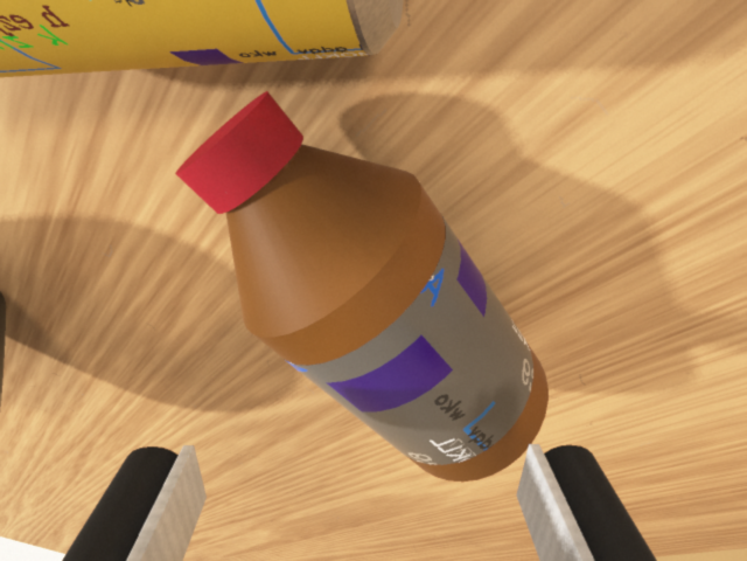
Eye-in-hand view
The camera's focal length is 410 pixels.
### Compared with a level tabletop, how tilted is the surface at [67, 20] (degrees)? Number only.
37

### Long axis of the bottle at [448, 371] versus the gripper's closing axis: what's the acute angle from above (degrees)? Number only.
54

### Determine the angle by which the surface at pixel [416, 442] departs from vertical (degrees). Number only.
84

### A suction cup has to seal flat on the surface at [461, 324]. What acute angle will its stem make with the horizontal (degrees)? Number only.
31

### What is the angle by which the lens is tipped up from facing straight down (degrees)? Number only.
44

